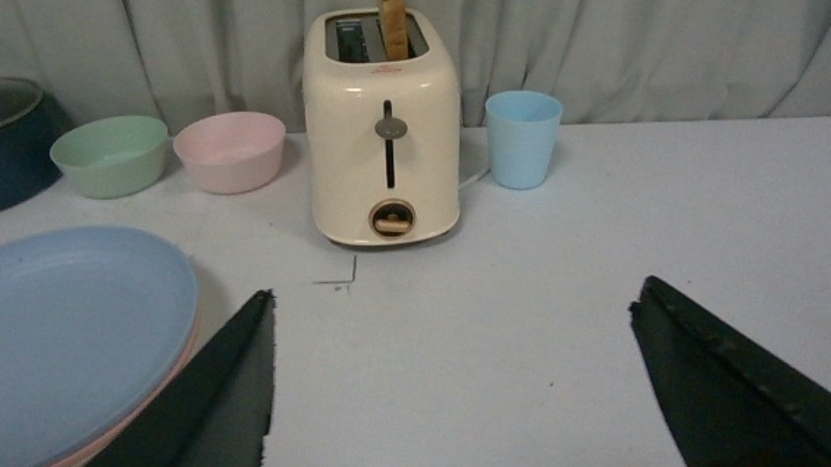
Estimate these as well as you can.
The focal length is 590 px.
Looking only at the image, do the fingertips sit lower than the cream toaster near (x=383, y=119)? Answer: yes
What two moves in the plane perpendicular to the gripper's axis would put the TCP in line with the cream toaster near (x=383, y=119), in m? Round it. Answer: 0.01m left, then 0.12m down
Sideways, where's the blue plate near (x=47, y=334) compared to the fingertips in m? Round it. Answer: 0.26m left
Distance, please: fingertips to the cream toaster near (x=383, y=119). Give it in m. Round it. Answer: 0.35m
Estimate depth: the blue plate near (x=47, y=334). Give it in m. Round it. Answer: 0.44m
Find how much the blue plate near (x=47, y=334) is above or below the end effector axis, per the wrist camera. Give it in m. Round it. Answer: 0.26m down
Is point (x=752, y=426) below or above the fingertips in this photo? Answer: below
